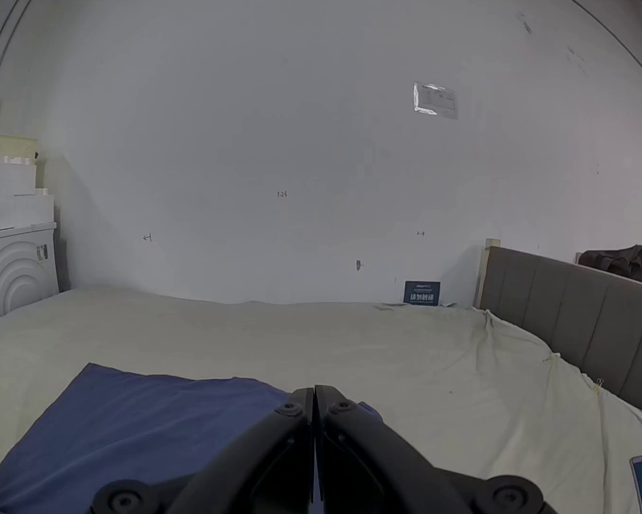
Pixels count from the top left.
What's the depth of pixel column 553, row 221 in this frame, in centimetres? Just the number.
116.6
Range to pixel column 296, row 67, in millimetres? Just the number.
1030
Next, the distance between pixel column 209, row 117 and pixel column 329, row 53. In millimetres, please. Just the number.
616
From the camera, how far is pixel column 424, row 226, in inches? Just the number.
45.4
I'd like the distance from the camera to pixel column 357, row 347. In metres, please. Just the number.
0.740
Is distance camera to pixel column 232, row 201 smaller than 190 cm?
Yes
